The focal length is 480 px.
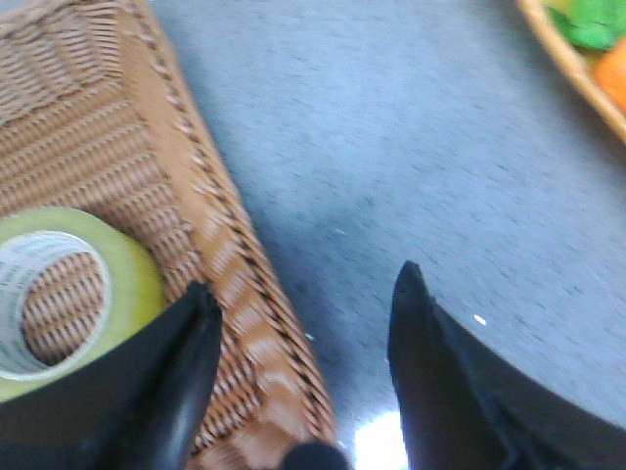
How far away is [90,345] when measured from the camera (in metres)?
0.26

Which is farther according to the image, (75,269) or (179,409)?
(75,269)

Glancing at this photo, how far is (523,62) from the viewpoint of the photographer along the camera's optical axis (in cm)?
36.5

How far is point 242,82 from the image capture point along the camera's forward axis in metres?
0.37

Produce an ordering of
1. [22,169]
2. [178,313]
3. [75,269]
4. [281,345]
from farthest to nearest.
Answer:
[22,169] > [75,269] > [281,345] > [178,313]

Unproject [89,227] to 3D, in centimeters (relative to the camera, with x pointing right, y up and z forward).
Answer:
(-12.9, -0.8, 27.8)

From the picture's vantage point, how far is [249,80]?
0.37 metres

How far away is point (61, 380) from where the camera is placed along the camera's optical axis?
0.07 metres

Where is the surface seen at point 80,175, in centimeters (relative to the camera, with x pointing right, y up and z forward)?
(-16.6, 2.7, 34.4)

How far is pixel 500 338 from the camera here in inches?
12.29

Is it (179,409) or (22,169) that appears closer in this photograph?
(179,409)

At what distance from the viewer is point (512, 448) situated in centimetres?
6.7

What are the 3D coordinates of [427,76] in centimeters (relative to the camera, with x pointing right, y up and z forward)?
(8.7, 10.4, 36.7)

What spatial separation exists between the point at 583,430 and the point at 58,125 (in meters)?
0.38

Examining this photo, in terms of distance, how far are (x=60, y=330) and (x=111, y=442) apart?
28.8cm

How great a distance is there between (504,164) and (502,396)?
29.6cm

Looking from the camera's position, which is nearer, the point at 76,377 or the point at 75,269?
the point at 76,377

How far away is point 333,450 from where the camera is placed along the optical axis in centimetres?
10.1

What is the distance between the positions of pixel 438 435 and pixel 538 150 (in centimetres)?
30.2

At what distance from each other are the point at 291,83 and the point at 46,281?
0.732ft

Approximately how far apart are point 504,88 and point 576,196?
9.4 cm

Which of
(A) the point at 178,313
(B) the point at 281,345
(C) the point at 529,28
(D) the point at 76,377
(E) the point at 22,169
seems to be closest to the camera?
(D) the point at 76,377

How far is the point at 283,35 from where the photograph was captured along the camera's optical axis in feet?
1.26
